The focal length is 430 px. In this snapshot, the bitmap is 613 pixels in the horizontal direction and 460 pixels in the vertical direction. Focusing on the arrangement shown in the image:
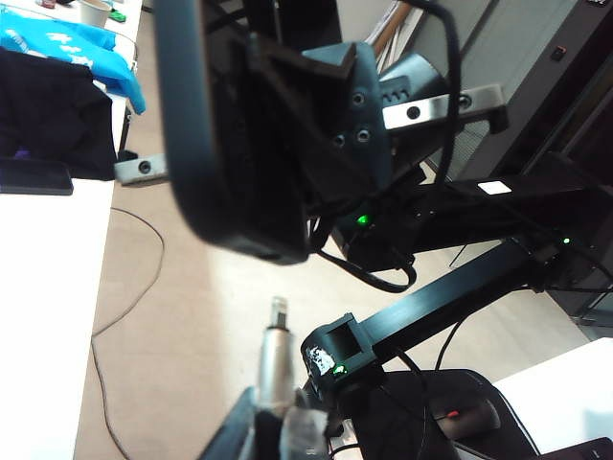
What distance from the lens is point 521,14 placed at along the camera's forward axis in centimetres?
297.3

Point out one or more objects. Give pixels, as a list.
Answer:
- charging cable (276, 359)

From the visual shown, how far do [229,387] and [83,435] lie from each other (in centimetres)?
41.0

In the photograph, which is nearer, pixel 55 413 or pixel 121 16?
pixel 55 413

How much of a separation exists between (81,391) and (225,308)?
1.217 metres

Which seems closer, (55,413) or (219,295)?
(55,413)

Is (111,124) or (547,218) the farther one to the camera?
(111,124)

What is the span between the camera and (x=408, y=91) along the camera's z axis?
21.4 centimetres

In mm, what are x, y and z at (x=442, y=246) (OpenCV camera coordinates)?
(106, 13, 361)

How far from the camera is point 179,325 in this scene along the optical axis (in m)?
1.455

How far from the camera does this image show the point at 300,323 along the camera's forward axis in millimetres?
1706

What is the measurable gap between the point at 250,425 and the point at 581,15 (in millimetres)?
3321

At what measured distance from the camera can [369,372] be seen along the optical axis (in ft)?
1.354

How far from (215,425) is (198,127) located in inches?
51.72

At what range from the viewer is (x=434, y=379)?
0.599 meters

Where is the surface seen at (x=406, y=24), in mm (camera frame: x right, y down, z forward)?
(788, -1774, 3749)

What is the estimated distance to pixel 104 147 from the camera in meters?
0.680

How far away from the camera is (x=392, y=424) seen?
0.496 meters
